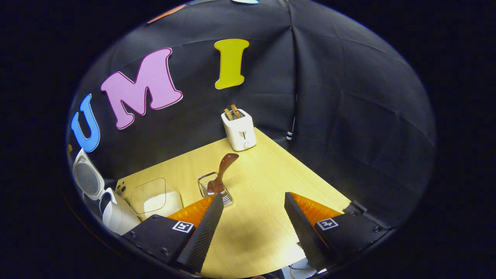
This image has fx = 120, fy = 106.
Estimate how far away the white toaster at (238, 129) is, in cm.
55.7
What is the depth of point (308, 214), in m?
0.085
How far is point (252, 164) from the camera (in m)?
0.519
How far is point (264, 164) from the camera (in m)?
0.504
